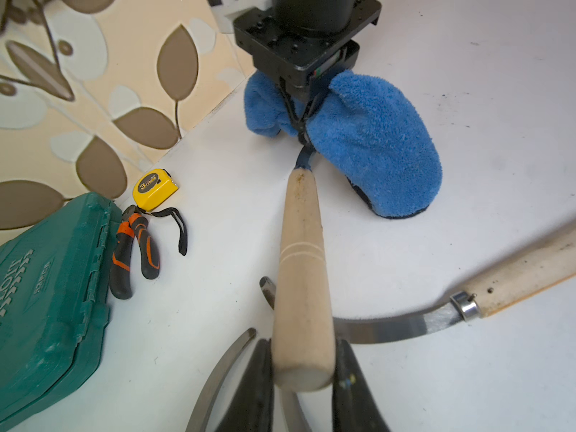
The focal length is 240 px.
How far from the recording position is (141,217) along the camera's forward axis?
347 mm

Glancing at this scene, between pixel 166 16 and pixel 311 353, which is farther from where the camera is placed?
pixel 166 16

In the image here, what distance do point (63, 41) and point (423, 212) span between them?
512 mm

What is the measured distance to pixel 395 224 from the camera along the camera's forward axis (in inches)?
8.20

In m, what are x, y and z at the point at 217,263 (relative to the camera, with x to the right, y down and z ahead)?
(-0.075, 0.048, 0.269)

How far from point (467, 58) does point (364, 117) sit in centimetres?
22.2

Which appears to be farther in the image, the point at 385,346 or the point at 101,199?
the point at 101,199

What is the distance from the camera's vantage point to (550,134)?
0.633 feet

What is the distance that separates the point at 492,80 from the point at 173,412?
431 mm

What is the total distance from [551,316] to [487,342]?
0.129 feet

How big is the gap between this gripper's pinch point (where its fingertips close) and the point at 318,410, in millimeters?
100

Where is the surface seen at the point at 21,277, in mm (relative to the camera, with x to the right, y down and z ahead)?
(-312, 67, 306)

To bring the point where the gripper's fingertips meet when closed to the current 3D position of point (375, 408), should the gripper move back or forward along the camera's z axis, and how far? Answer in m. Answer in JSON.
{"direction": "back", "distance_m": 0.032}

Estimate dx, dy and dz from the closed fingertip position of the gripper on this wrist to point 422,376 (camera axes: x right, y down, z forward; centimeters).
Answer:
(7.9, 4.5, 5.3)

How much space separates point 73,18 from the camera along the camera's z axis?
357 mm

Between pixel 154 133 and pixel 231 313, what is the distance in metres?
0.39

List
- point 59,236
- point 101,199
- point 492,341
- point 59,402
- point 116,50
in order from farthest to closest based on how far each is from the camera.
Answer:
point 116,50 > point 101,199 > point 59,236 > point 59,402 > point 492,341

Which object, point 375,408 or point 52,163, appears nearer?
point 375,408

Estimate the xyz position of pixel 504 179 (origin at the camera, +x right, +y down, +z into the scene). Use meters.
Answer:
(0.180, -0.028, 0.189)

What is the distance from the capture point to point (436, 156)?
0.18m

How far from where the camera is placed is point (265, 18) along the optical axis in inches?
7.00

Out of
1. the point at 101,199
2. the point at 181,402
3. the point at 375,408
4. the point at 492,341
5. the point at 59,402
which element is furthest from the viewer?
the point at 101,199

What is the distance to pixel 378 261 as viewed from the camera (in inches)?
7.76

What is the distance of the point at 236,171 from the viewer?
34.5 cm

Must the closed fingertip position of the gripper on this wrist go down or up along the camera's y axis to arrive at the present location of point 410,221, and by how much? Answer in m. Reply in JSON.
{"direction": "up", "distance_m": 0.046}

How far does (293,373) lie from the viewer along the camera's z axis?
0.249ft

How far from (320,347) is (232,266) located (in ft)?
0.62
